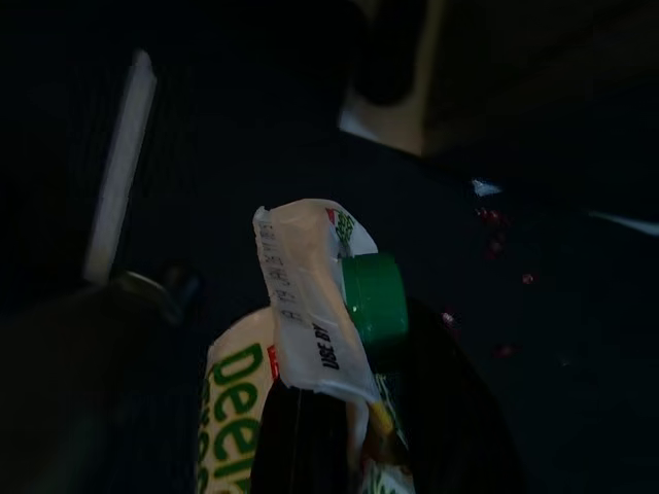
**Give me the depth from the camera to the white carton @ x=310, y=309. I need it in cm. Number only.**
7.4

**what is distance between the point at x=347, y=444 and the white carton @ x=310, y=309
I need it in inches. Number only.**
0.9

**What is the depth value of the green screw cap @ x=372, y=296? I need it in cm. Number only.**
8.2

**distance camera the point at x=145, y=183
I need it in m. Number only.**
0.611

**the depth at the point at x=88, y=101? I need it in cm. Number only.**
59.8

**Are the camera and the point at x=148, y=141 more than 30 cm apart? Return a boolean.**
True

